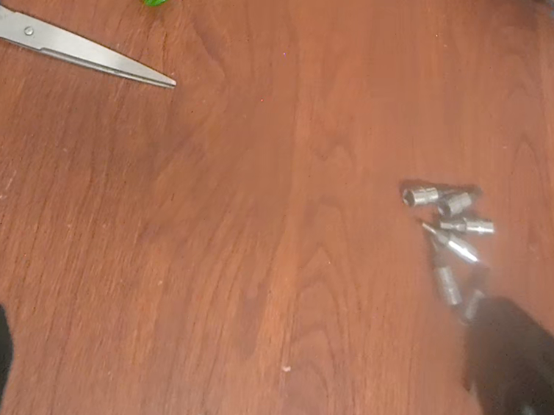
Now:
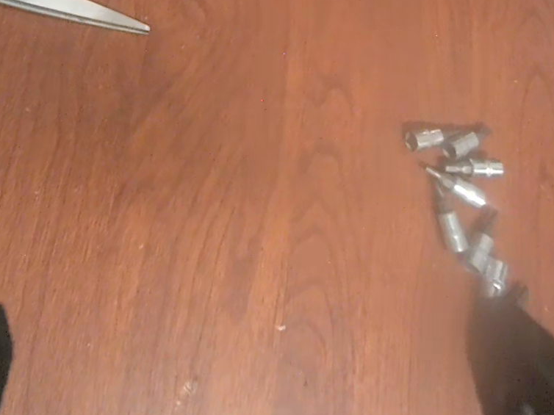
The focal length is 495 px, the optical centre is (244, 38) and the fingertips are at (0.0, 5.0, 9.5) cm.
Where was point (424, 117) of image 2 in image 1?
[420, 176]
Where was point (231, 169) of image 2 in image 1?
[243, 214]
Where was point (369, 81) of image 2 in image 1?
[370, 140]
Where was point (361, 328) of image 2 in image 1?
[362, 375]
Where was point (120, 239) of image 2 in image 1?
[141, 274]
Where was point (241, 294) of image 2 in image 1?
[250, 334]
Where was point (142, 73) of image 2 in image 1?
[167, 123]
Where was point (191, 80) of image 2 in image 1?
[210, 131]
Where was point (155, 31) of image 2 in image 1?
[180, 86]
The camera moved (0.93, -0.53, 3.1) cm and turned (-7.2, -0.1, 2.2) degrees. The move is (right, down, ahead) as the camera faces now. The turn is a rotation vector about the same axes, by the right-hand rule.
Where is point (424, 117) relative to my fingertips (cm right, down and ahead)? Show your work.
Match in image 1: (420, 176)
Lens distortion: small, but non-square pixels can throw off triangulation
Depth by eye: about 27.4 cm
Right of the camera: about 10.0 cm
Down from the camera: about 4.1 cm
Offset = (right, down, depth) - fingertips = (10.0, 4.1, 27.4) - (0.0, 5.0, 9.5) = (10.0, -0.9, 17.9) cm
If I closed now, would that point be between the fingertips? no
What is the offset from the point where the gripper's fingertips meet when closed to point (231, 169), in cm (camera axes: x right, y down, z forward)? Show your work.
Match in image 1: (243, 214)
Lens distortion: small, but non-square pixels can throw off triangulation
Depth by eye: about 23.6 cm
Right of the camera: about -0.7 cm
Down from the camera: about 5.8 cm
Offset = (right, down, depth) - fingertips = (-0.7, 5.8, 23.6) - (0.0, 5.0, 9.5) = (-0.7, 0.8, 14.1) cm
If I closed now, would that point be between the fingertips? no
